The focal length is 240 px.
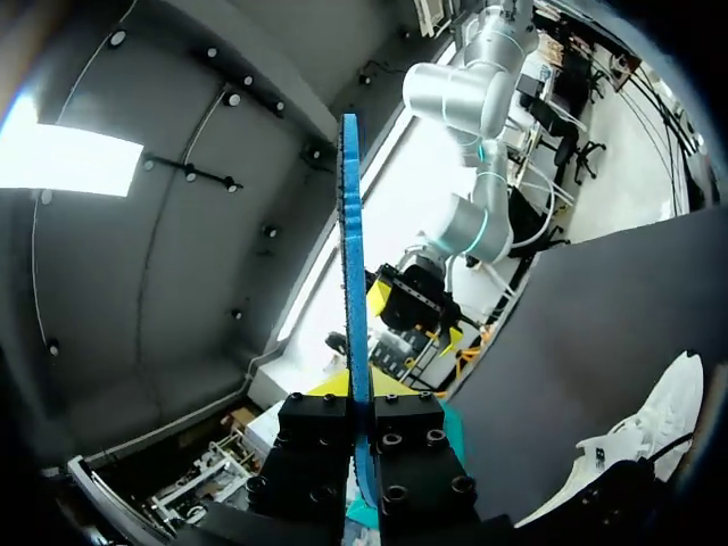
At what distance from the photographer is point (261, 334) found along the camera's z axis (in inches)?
139.56

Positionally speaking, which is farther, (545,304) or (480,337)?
(480,337)

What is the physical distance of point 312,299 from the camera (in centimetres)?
374.5

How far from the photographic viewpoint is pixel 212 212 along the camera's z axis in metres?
2.088

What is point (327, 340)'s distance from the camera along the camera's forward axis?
283.4 cm

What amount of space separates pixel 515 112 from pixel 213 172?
4.370 meters

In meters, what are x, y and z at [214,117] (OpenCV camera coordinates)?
(-1.283, -1.406, 1.443)

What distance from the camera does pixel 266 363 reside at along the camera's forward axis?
3563 mm

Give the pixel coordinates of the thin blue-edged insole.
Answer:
[349, 262]

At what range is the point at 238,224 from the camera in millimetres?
2561

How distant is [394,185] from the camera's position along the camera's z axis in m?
3.298

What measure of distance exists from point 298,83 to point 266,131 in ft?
2.166

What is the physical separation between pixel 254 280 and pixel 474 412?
3512 millimetres

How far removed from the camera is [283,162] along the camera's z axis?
2641 millimetres

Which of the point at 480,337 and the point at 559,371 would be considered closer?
the point at 559,371

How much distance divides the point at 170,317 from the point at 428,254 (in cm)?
293.6

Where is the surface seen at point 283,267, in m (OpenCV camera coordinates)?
(-1.141, -0.164, 3.392)

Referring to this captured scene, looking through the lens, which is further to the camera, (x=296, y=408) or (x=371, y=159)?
(x=371, y=159)
